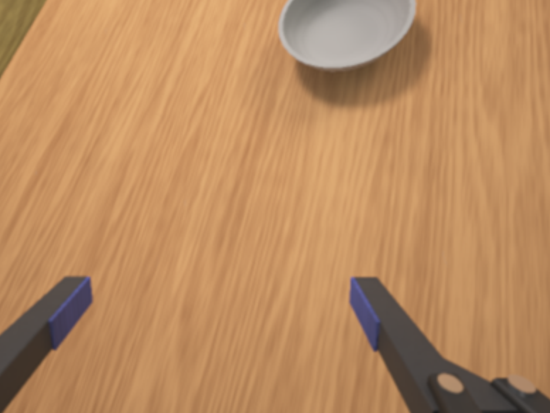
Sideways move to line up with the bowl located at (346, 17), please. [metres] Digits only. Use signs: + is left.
-0.081
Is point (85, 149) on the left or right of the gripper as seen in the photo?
left
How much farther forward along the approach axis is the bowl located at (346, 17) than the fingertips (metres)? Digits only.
0.145
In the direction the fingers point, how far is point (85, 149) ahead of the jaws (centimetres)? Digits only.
16.2
